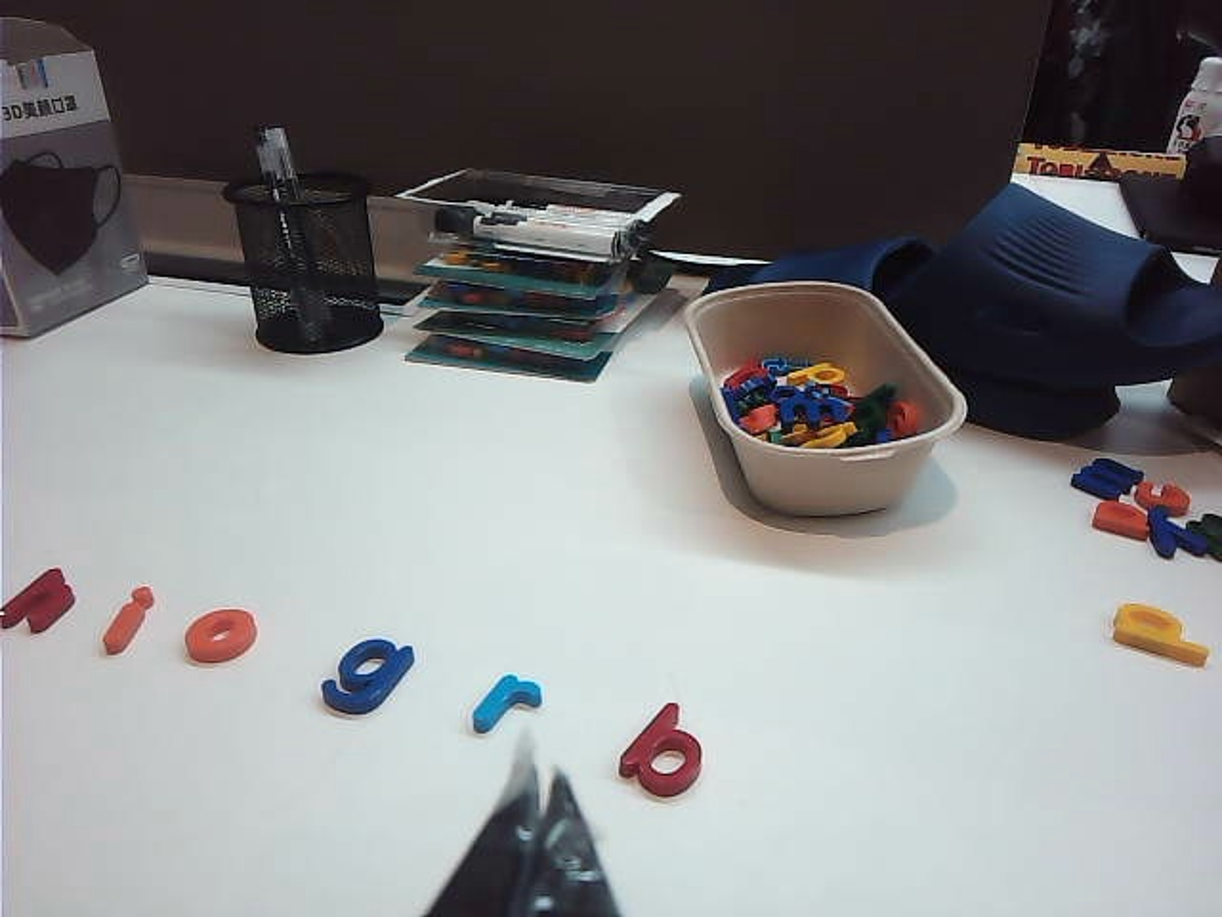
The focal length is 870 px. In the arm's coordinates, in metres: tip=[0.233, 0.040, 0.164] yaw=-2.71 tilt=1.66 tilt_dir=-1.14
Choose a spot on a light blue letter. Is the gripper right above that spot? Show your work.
Light blue letter: pixel (506, 702)
Spot straight below the gripper: below the image
Gap right in the image ≈ -0.033 m
Gap up in the image ≈ 0.166 m
Image right, in the arm's axes = (cos(yaw), sin(yaw)) = (cos(-2.71), sin(-2.71)) = (-0.908, -0.418)
Image up, in the arm's axes = (-sin(yaw), cos(yaw)) = (0.418, -0.908)
Move = gap right × image right + gap up × image up = -0.033 × (-0.908, -0.418) + 0.166 × (0.418, -0.908) = (0.099, -0.137) m
Target = tip + move = (0.233, 0.040) + (0.099, -0.137) = (0.332, -0.097) m
Distance to move = √(0.099² + (-0.137)²) = 0.169 m
Lined up (within 0.02 m)? 0.169 ≥ 0.02, so no
